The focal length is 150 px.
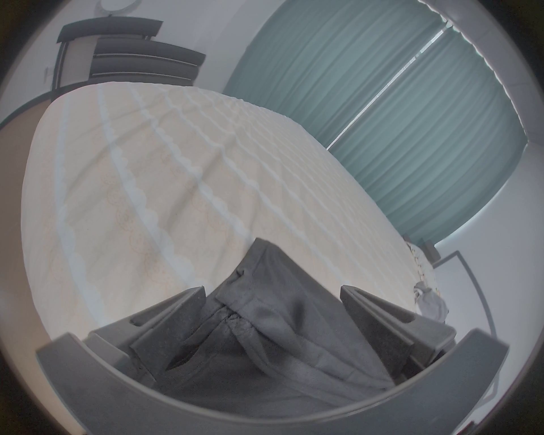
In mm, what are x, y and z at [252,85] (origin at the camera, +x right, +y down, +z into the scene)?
(-228, -1625, 1420)

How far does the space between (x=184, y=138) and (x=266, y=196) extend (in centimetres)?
16.6

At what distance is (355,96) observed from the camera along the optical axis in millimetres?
1036

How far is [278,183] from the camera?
276mm

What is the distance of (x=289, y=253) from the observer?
7.48 inches

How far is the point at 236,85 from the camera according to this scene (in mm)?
1502

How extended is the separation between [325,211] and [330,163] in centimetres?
56.3

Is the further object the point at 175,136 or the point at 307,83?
the point at 307,83

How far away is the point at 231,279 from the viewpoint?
12.5 centimetres

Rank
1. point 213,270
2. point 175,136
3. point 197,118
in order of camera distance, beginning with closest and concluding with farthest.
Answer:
point 213,270 < point 175,136 < point 197,118

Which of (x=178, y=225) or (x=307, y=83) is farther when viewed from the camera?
(x=307, y=83)

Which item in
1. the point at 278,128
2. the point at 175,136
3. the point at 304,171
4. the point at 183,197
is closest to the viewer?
the point at 183,197

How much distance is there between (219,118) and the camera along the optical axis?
31.9cm

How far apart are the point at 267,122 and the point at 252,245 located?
0.564m

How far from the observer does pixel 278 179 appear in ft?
0.941

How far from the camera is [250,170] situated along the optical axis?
25.0 cm

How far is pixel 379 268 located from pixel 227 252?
41.7cm

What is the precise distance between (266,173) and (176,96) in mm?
313

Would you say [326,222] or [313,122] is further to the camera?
[313,122]

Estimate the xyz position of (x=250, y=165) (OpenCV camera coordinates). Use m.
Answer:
(-0.038, -0.096, 0.260)

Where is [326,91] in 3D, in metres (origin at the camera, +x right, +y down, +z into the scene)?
(0.555, -1.261, 1.139)

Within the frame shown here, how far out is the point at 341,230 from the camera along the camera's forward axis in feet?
1.058

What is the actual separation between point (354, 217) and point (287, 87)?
5.428 ft
